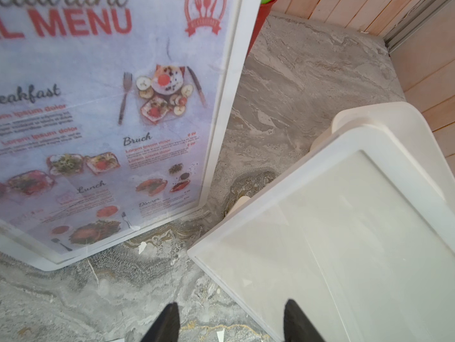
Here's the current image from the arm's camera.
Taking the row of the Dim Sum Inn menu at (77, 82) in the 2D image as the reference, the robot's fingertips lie below it.
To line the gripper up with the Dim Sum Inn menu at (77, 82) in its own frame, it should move 2.5 inches left and 3.3 inches up.
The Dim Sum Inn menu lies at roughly 3.5 inches from the camera.
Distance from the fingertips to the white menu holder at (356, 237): 3.0 inches.
